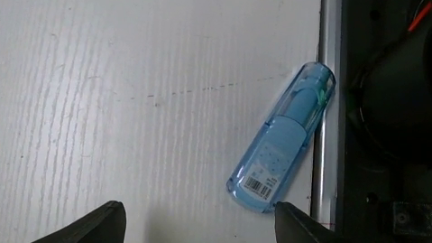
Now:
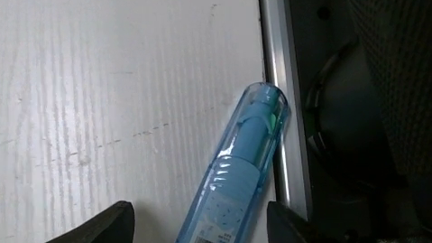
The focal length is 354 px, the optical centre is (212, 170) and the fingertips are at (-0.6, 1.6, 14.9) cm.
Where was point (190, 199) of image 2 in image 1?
[244, 148]
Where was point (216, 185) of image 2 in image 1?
[269, 137]
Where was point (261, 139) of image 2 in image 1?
[311, 107]
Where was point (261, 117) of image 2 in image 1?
[313, 90]
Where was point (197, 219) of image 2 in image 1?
[252, 162]
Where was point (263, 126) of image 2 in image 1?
[314, 96]
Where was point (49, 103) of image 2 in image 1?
[135, 51]
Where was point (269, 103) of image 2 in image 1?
[321, 79]
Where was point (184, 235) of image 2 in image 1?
[237, 175]
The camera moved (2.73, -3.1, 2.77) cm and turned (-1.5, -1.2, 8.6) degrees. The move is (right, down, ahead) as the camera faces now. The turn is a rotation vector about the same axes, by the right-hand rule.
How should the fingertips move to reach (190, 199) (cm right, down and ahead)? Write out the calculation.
In image 1: (244, 148)
Lens distortion: small
With the camera's turn undone = (244, 148) rotated by (1.5, 1.2, -8.6) degrees = (247, 134)
Parallax in y = 134 - 199 = -65 px
Pixels from centre = 134 - 170 = -36 px
Depth = (focal length * move down - pixels from centre * move ahead) / parallax = (354 * (-3.1) - (-36) * 2.77) / (-65) = (-1097.4 - (-99.72)) / (-65) = -997.68 / (-65) = 15.3 cm
Right of the camera = (x - centre x) * depth / focal length = (190 - 212) * 15.3 / 354 = -1.0 cm
Down from the camera = (y - centre y) * depth / focal length = (199 - 170) * 15.3 / 354 = 1.3 cm
Offset = (right, down, depth) - fingertips = (-1.0, 1.3, 15.3) - (-0.6, 1.6, 14.9) = (-0.4, -0.3, 0.4) cm
Between the fingers? maybe
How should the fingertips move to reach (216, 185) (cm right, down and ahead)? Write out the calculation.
In image 1: (269, 137)
Lens distortion: small
With the camera's turn undone = (269, 137) rotated by (1.5, 1.2, -8.6) degrees = (270, 119)
Parallax in y = 119 - 185 = -66 px
Pixels from centre = 119 - 170 = -51 px
Depth = (focal length * move down - pixels from centre * move ahead) / parallax = (354 * (-3.1) - (-51) * 2.77) / (-66) = (-1097.4 - (-141.27)) / (-66) = -956.13 / (-66) = 14.5 cm
Right of the camera = (x - centre x) * depth / focal length = (216 - 212) * 14.5 / 354 = 0.2 cm
Down from the camera = (y - centre y) * depth / focal length = (185 - 170) * 14.5 / 354 = 0.6 cm
Offset = (right, down, depth) - fingertips = (0.2, 0.6, 14.5) - (-0.6, 1.6, 14.9) = (0.8, -1.0, -0.4) cm
Between the fingers? yes
